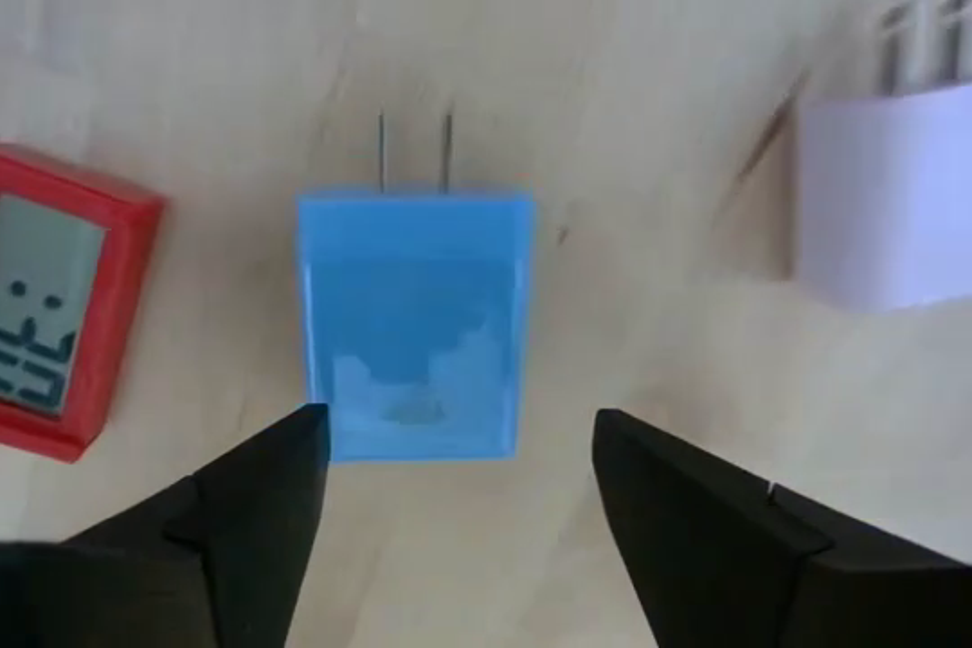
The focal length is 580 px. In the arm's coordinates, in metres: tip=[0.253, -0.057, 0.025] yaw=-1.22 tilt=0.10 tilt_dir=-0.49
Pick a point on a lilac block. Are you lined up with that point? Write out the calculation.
Lilac block: pixel (890, 206)
Going straight down, the gripper lands at: (451, 410)
Gap right in the picture ≈ 0.088 m
Gap up in the picture ≈ 0.040 m
Picture right, in the arm's axes = (cos(yaw), sin(yaw)) = (cos(-1.22), sin(-1.22)) = (0.344, -0.939)
Picture up, in the arm's axes = (-sin(yaw), cos(yaw)) = (0.939, 0.344)
Move = gap right × picture right + gap up × picture up = 0.088 × (0.344, -0.939) + 0.040 × (0.939, 0.344) = (0.068, -0.069) m
New position = tip + move = (0.253, -0.057) + (0.068, -0.069) = (0.321, -0.126) m
Length of the move = √(0.068² + (-0.069)²) = 0.097 m
Lined up (within 0.02 m)? 0.097 ≥ 0.02, so no
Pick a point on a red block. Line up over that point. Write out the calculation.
Red block: pixel (36, 301)
Going straight down, the gripper lands at: (451, 410)
Gap right in the picture ≈ -0.086 m
Gap up in the picture ≈ 0.021 m
Picture right, in the arm's axes = (cos(yaw), sin(yaw)) = (cos(-1.22), sin(-1.22)) = (0.344, -0.939)
Picture up, in the arm's axes = (-sin(yaw), cos(yaw)) = (0.939, 0.344)
Move = gap right × picture right + gap up × picture up = -0.086 × (0.344, -0.939) + 0.021 × (0.939, 0.344) = (-0.010, 0.088) m
New position = tip + move = (0.253, -0.057) + (-0.010, 0.088) = (0.243, 0.031) m
Length of the move = √((-0.010)² + 0.088²) = 0.089 m
Lined up already (within 0.02 m)? 0.089 ≥ 0.02, so no
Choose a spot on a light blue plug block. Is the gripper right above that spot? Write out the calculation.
Light blue plug block: pixel (414, 324)
Going straight down, the gripper lands at: (451, 410)
Gap right in the picture ≈ -0.007 m
Gap up in the picture ≈ 0.018 m
Picture right, in the arm's axes = (cos(yaw), sin(yaw)) = (cos(-1.22), sin(-1.22)) = (0.344, -0.939)
Picture up, in the arm's axes = (-sin(yaw), cos(yaw)) = (0.939, 0.344)
Move = gap right × picture right + gap up × picture up = -0.007 × (0.344, -0.939) + 0.018 × (0.939, 0.344) = (0.014, 0.013) m
New position = tip + move = (0.253, -0.057) + (0.014, 0.013) = (0.267, -0.044) m
Length of the move = √(0.014² + 0.013²) = 0.019 m
Lined up (within 0.02 m)? 0.019 < 0.02, so yes
